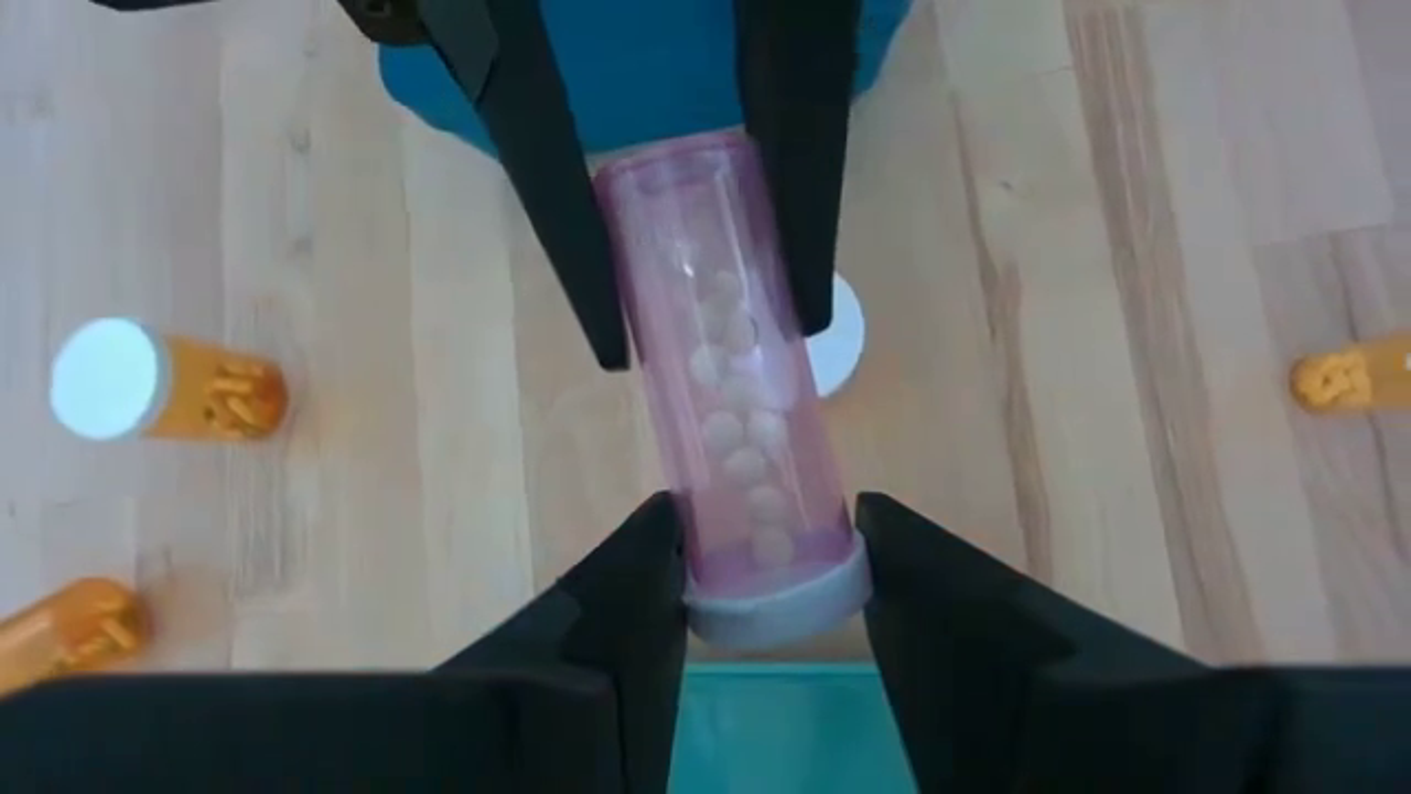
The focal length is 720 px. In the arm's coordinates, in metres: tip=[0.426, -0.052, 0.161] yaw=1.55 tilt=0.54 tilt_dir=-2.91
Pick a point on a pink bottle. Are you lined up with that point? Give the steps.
Pink bottle: at (777, 552)
Going straight down, the gripper lands at: (776, 527)
Error right in the picture ~ 0.001 m
Error up in the picture ~ -0.003 m
Picture right, in the arm's axes = (cos(yaw), sin(yaw)) = (cos(1.55), sin(1.55)) = (0.021, 1.000)
Picture up, in the arm's axes = (-sin(yaw), cos(yaw)) = (-1.000, 0.021)
Move = error right * picture right + error up * picture up = 0.001 * (0.021, 1.000) + (-0.003) * (-1.000, 0.021) = (0.003, 0.001) m
Goal = tip + move = (0.426, -0.052) + (0.003, 0.001) = (0.429, -0.051) m
Length of the move = sqrt(0.003**2 + 0.001**2) = 0.003 m
Lined up (within 0.02 m)? 0.003 < 0.02, so yes
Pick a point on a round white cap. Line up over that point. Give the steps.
Round white cap: at (841, 351)
Going straight down, the gripper lands at: (776, 527)
Error right in the picture ~ 0.014 m
Error up in the picture ~ 0.050 m
Picture right, in the arm's axes = (cos(yaw), sin(yaw)) = (cos(1.55), sin(1.55)) = (0.021, 1.000)
Picture up, in the arm's axes = (-sin(yaw), cos(yaw)) = (-1.000, 0.021)
Move = error right * picture right + error up * picture up = 0.014 * (0.021, 1.000) + 0.050 * (-1.000, 0.021) = (-0.050, 0.015) m
Goal = tip + move = (0.426, -0.052) + (-0.050, 0.015) = (0.376, -0.037) m
Length of the move = sqrt((-0.050)**2 + 0.015**2) = 0.052 m
Lined up before moving (within 0.02 m)? 0.052 >= 0.02, so no
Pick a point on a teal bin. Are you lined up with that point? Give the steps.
Teal bin: at (785, 728)
Going straight down, the gripper lands at: (776, 527)
Error right in the picture ~ -0.010 m
Error up in the picture ~ -0.072 m
Picture right, in the arm's axes = (cos(yaw), sin(yaw)) = (cos(1.55), sin(1.55)) = (0.021, 1.000)
Picture up, in the arm's axes = (-sin(yaw), cos(yaw)) = (-1.000, 0.021)
Move = error right * picture right + error up * picture up = -0.010 * (0.021, 1.000) + (-0.072) * (-1.000, 0.021) = (0.072, -0.012) m
Goal = tip + move = (0.426, -0.052) + (0.072, -0.012) = (0.498, -0.064) m
Length of the move = sqrt(0.072**2 + (-0.012)**2) = 0.073 m
Lined up (within 0.02 m)? 0.073 >= 0.02, so no
